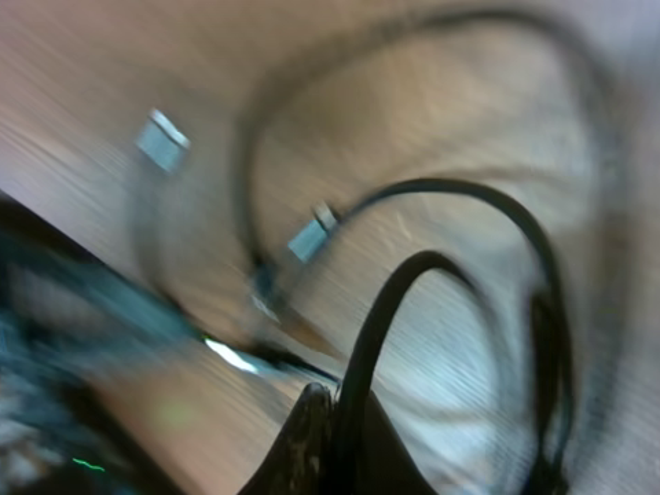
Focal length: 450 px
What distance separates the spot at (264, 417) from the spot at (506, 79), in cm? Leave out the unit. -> 23.2
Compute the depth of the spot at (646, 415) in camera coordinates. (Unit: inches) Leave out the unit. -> 6.1
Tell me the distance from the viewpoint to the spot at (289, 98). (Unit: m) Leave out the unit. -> 0.218
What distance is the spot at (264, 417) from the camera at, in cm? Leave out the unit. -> 28.0
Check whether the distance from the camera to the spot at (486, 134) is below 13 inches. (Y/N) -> Y
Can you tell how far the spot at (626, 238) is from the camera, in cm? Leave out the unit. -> 14.9
